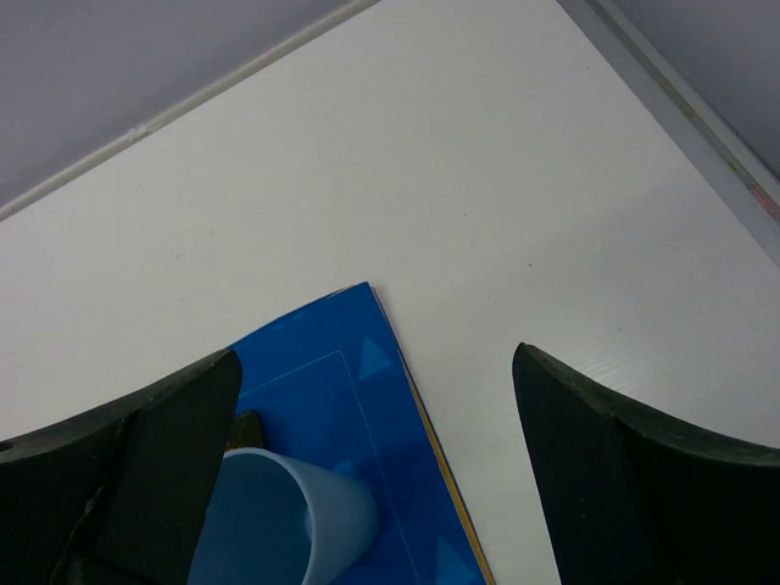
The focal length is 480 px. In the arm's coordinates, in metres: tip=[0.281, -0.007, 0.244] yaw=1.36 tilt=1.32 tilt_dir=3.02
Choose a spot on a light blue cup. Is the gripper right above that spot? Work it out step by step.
Light blue cup: at (280, 524)
Going straight down, the gripper lands at: (490, 446)
Offset right in the picture ~ -0.132 m
Offset up in the picture ~ -0.049 m
Picture right, in the arm's axes = (cos(yaw), sin(yaw)) = (cos(1.36), sin(1.36)) = (0.209, 0.978)
Picture up, in the arm's axes = (-sin(yaw), cos(yaw)) = (-0.978, 0.209)
Move = offset right * picture right + offset up * picture up = -0.132 * (0.209, 0.978) + (-0.049) * (-0.978, 0.209) = (0.020, -0.139) m
New position = tip + move = (0.281, -0.007) + (0.020, -0.139) = (0.301, -0.146) m
Length of the move = sqrt(0.020**2 + (-0.139)**2) = 0.140 m
Lined up (within 0.02 m)? 0.140 >= 0.02, so no
